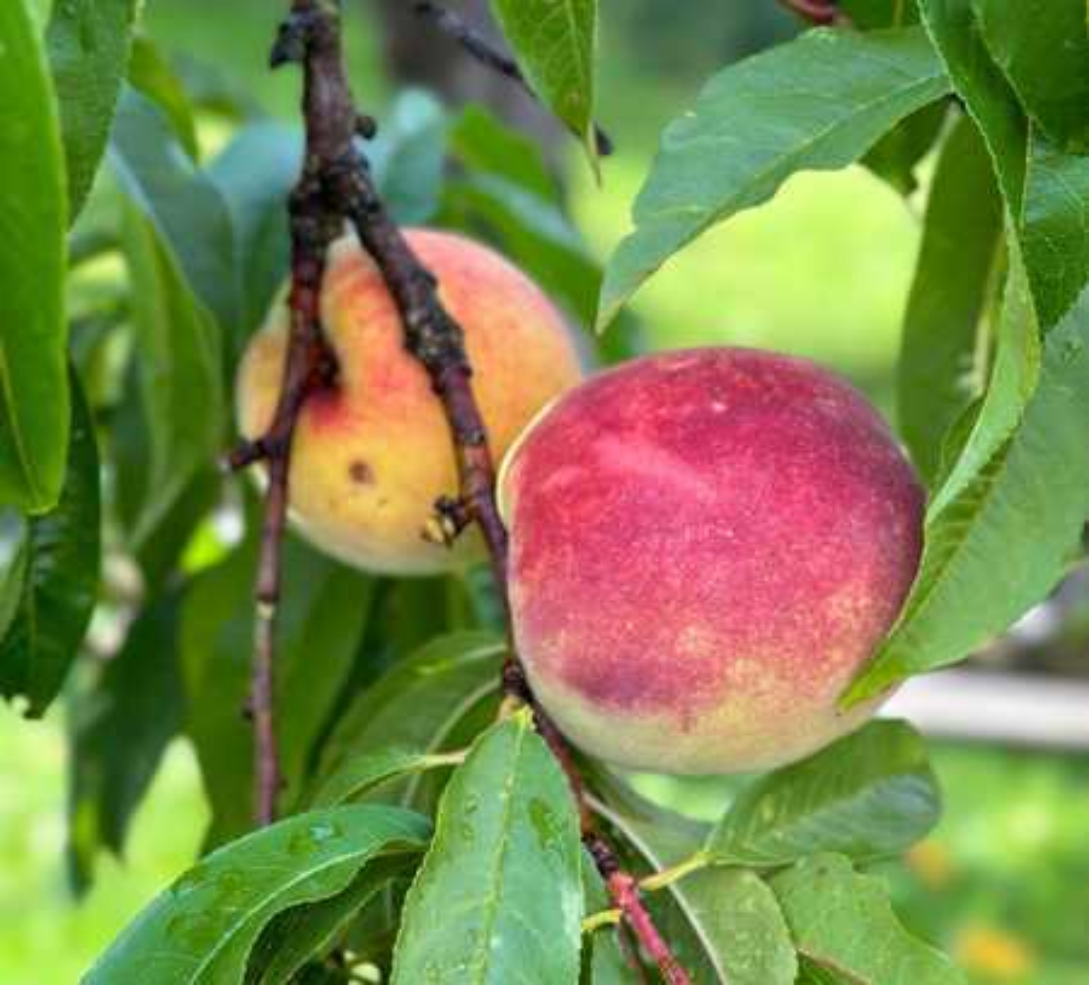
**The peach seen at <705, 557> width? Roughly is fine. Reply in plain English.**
Best guess: 0.07 m.

